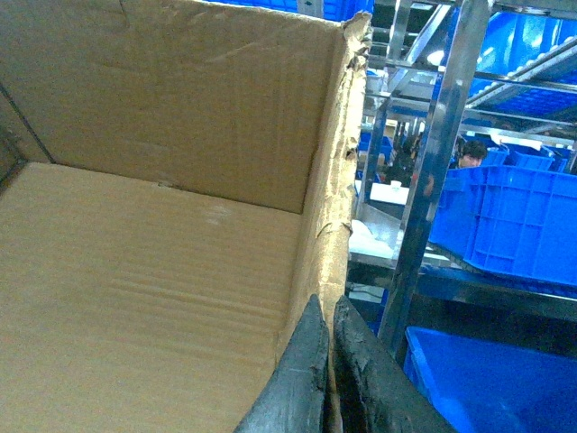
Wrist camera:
Tell me the depth offset from pixel 343,315 to pixel 23,398. 15.0cm
Give me the depth of pixel 76,370. 25.2cm
What depth does the camera see pixel 237,91 at? 25.6cm
distance from camera to pixel 251,60? 23.6cm
If I drew a straight line from pixel 343,315 to pixel 125,16, how long would it be? 23.7cm
Estimate the real-world distance between pixel 237,91 and pixel 23,398. 25.0cm
